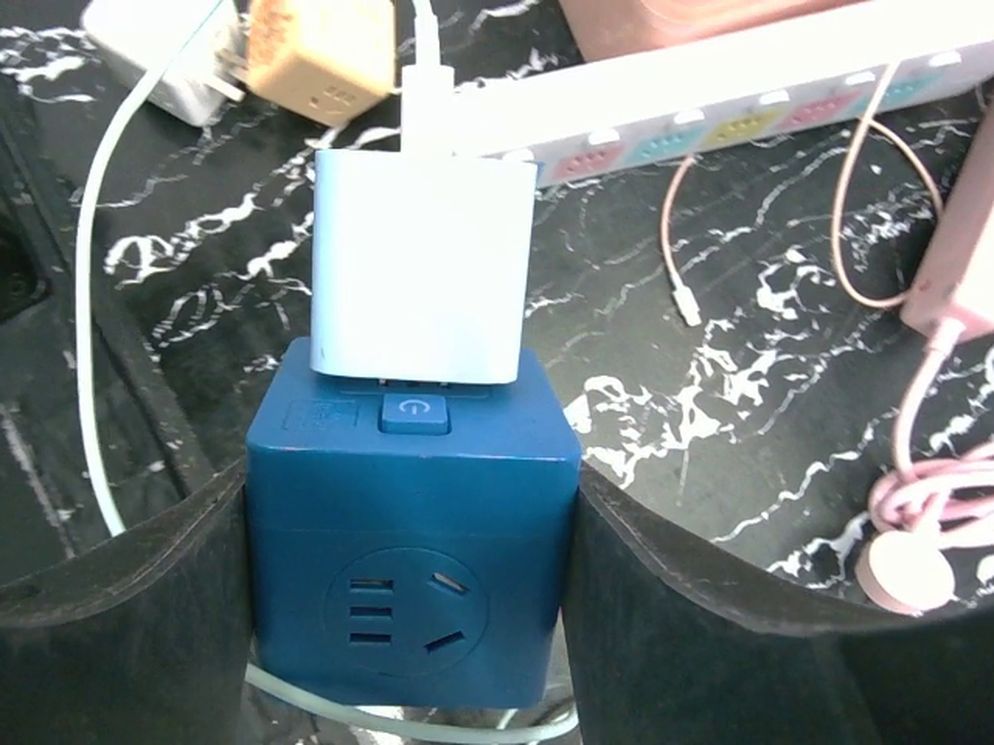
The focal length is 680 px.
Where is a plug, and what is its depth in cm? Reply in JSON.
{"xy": [320, 61], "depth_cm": 32.2}
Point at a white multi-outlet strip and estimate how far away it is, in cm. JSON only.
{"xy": [778, 78], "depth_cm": 30.6}
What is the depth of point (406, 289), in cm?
12.4
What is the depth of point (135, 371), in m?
0.37
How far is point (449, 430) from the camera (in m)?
0.12
